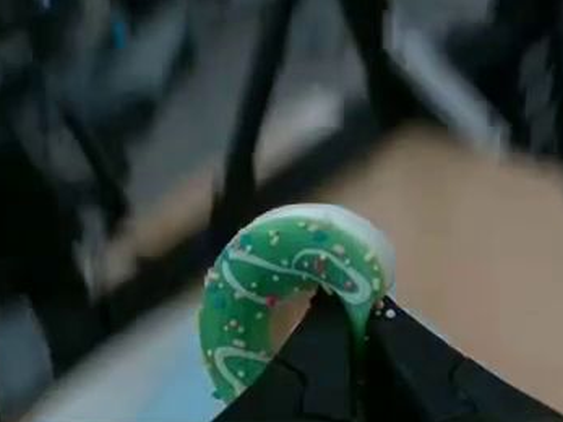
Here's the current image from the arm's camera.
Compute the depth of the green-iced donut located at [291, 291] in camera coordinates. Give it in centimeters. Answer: 10.5 centimeters
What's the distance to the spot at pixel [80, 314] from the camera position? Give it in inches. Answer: 17.5 inches
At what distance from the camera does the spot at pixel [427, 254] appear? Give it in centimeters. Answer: 39.0 centimeters
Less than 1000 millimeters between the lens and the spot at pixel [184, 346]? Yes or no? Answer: yes
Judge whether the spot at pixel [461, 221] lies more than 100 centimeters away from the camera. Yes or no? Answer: no
